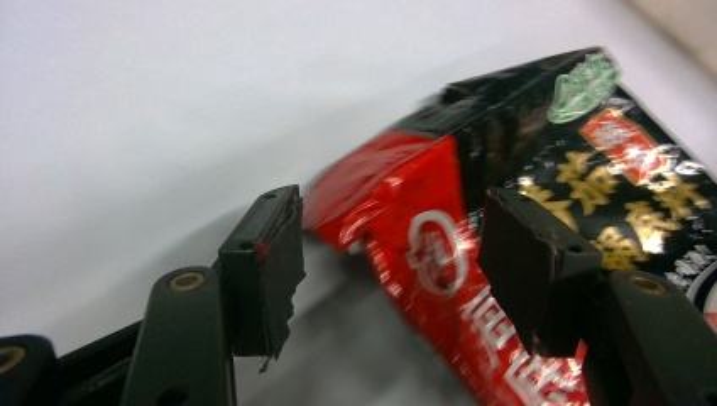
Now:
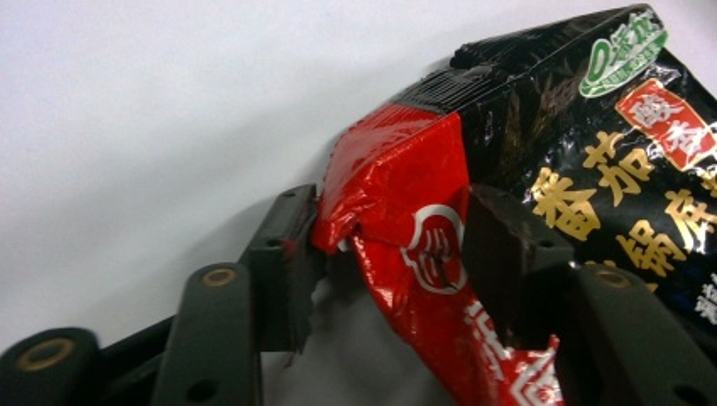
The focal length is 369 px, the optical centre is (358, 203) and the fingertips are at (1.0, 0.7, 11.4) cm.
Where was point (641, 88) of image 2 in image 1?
[599, 116]
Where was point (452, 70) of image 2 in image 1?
[440, 104]
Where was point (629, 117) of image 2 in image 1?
[591, 140]
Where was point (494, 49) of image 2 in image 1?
[476, 86]
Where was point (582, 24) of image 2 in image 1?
[547, 63]
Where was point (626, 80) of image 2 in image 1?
[586, 109]
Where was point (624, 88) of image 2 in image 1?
[585, 116]
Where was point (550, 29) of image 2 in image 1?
[521, 68]
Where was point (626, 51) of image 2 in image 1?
[584, 85]
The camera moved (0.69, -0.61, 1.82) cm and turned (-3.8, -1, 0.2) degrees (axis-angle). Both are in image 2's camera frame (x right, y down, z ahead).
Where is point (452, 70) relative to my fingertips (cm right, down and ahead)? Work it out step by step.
In image 1: (440, 104)
Lens distortion: small
Without the rotation = (440, 104) rotated by (3.8, 1, -0.2) degrees = (448, 76)
Parallax in y = 76 - 70 = 6 px, too small to triangulate
Depth ≈ 11.5 cm
Right of the camera = (x - centre x) × depth / focal length = (452 - 358) × 11.5 / 369 = 2.9 cm
Down from the camera = (y - centre y) × depth / focal length = (70 - 203) × 11.5 / 369 = -4.1 cm
Offset = (right, down, depth) - fingertips = (2.9, -4.1, 11.5) - (1.0, 0.7, 11.4) = (1.9, -4.8, 0.1) cm
Is that point where the fingertips would close? no
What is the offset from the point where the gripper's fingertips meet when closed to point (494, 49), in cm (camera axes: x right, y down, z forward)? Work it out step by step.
In image 1: (476, 86)
Lens distortion: small
Without the rotation = (476, 86) rotated by (3.8, 1, -0.2) degrees = (486, 57)
Parallax in x = 486 - 494 = -8 px, too small to triangulate
Depth ≈ 10.9 cm
Right of the camera = (x - centre x) × depth / focal length = (494 - 358) × 10.9 / 369 = 4.0 cm
Down from the camera = (y - centre y) × depth / focal length = (49 - 203) × 10.9 / 369 = -4.5 cm
Offset = (right, down, depth) - fingertips = (4.0, -4.5, 10.9) - (1.0, 0.7, 11.4) = (3.0, -5.2, -0.5) cm
Is that point where the fingertips would close? no
